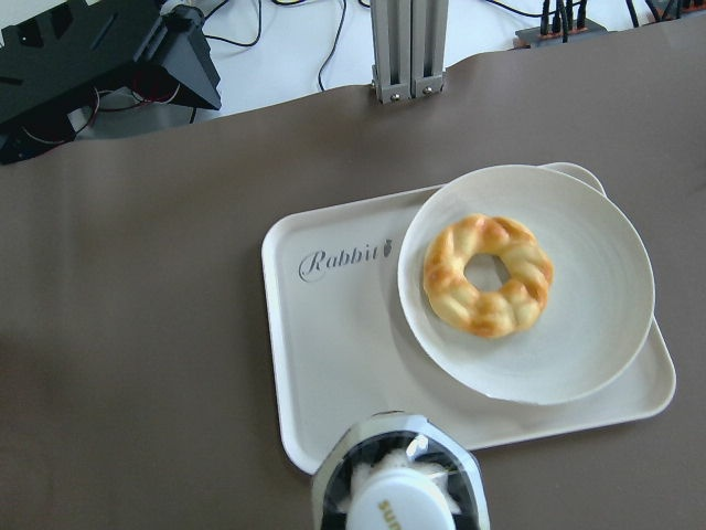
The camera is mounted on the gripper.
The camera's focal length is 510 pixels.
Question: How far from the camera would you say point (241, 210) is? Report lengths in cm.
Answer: 48.8 cm.

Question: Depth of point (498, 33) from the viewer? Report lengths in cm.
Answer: 65.5 cm.

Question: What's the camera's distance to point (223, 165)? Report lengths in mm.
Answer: 508 mm.

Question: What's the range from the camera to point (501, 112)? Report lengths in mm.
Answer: 497 mm.

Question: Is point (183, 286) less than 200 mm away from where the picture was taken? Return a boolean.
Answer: False

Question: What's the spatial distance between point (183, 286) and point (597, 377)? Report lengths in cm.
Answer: 35.6 cm.

